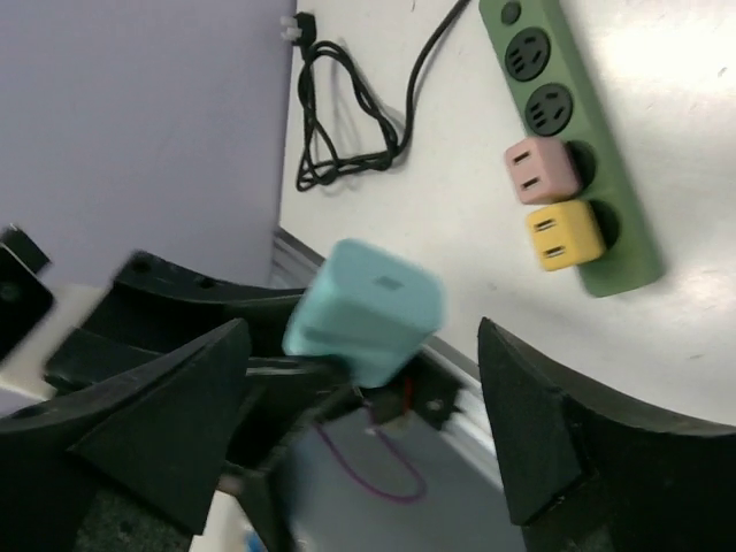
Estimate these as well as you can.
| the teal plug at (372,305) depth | 0.148 m |
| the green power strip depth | 0.315 m |
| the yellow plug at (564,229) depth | 0.275 m |
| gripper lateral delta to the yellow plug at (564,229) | right 0.119 m |
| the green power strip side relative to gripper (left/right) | right |
